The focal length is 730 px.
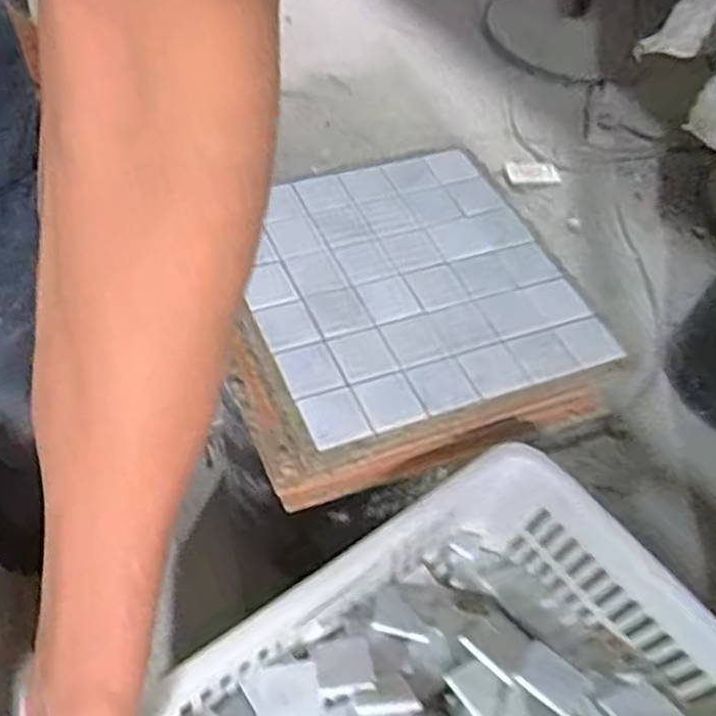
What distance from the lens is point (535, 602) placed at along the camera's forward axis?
0.665 meters

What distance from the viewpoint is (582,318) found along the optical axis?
70.2cm

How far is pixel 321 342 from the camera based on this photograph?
2.067 feet

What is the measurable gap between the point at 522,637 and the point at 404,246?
0.368 m

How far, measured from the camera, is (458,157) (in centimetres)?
79.9

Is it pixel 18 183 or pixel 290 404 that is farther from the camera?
pixel 290 404

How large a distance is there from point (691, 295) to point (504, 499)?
71.6 centimetres

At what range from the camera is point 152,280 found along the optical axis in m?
0.227

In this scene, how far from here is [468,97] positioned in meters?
1.678

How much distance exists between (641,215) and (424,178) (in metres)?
0.762

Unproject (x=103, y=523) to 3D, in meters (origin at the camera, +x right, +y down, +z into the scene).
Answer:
(-0.093, 0.060, 0.255)

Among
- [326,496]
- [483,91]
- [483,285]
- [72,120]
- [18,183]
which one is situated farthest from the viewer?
[483,91]

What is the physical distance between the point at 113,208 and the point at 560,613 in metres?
0.579

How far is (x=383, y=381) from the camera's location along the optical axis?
2.016 feet

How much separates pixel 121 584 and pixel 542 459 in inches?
17.21

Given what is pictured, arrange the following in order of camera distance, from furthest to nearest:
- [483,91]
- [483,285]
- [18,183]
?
[483,91] → [483,285] → [18,183]

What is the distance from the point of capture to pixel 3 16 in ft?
1.311

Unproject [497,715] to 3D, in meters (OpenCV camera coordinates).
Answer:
(0.100, 0.263, 0.546)

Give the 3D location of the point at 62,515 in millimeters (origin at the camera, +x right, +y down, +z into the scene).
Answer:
(-111, 59, 262)

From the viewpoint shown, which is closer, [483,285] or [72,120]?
[72,120]

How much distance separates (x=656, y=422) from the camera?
1278 millimetres

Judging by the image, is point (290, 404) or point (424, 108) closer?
point (290, 404)

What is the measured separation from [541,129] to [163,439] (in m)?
1.470
